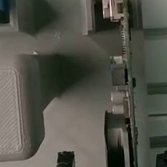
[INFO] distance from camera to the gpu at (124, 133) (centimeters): 15.2
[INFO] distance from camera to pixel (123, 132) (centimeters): 15.2
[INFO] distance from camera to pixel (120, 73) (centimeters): 15.1
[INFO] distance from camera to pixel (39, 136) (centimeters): 9.2
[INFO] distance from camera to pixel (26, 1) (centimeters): 20.1
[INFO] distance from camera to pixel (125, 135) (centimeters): 15.1
